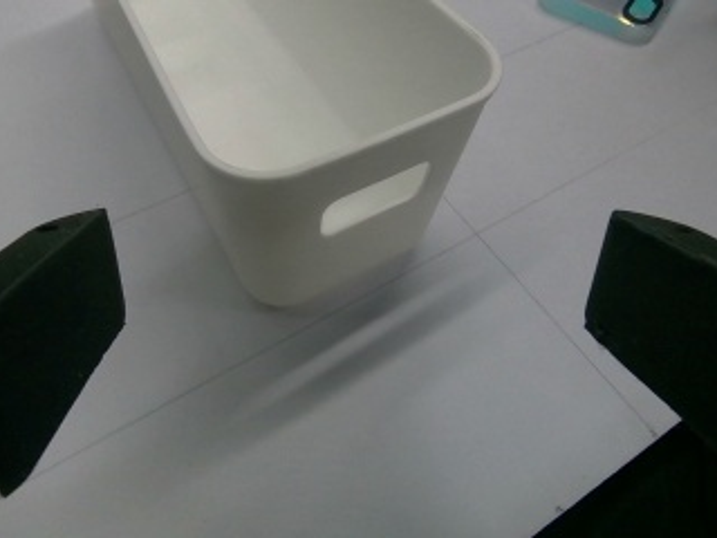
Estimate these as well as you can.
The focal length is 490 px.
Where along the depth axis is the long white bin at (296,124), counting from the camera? 26.0 cm
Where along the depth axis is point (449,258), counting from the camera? 22.7 cm
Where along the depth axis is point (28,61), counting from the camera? 27.2 cm
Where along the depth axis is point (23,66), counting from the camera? 27.1 cm
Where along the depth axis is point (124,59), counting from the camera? 26.5 cm
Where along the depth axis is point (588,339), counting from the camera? 21.1 cm
